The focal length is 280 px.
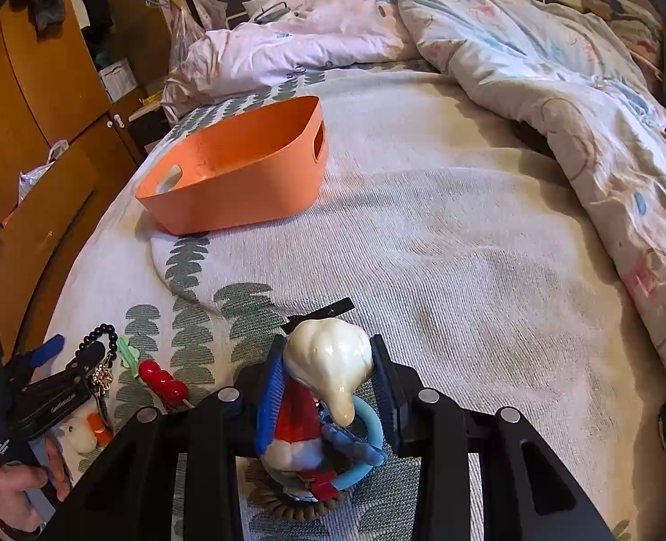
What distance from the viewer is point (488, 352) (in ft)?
0.48

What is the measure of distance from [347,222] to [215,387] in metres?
0.16

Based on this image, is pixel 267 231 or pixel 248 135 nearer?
pixel 267 231

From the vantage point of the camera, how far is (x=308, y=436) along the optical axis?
10.9 centimetres

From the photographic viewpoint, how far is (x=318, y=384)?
0.09 m

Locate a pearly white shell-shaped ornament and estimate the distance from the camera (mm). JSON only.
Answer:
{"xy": [330, 351], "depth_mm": 91}

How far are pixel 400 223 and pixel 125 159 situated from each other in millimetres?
1534

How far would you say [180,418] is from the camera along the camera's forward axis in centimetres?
6.5

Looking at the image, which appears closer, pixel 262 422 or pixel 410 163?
pixel 262 422

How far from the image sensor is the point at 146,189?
0.24 meters

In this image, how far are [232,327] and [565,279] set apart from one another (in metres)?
0.25

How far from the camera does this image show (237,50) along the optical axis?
479 millimetres

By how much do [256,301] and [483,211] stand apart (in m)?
0.19

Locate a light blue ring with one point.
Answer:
(373, 439)

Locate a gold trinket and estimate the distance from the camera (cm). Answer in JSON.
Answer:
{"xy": [101, 375], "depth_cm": 17.4}

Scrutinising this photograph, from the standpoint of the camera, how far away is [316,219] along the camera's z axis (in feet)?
0.77

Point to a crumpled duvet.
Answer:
[558,95]

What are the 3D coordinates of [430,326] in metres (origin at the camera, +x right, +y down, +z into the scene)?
(0.059, 0.033, 0.159)

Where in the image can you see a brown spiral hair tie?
[286,503]

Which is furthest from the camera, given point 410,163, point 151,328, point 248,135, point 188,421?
point 248,135

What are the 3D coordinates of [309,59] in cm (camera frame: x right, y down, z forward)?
(-5.0, -48.0, 50.6)

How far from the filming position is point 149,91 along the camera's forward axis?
113.5cm
